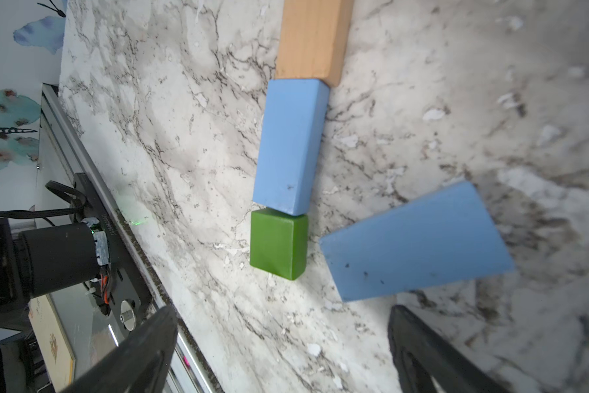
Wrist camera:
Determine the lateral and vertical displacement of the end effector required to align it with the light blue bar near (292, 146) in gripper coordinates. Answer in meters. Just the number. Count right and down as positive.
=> [0.007, -0.059]
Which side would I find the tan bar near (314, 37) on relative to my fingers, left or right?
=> right
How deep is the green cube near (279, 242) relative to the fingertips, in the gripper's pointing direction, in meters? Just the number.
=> 0.031
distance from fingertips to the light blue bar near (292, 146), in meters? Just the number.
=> 0.074
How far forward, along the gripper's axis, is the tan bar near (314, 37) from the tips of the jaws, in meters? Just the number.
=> 0.054
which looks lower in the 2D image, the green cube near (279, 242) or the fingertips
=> The fingertips.
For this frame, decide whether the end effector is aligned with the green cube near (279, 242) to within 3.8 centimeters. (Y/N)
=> Y.
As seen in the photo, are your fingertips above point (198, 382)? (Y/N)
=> Y.
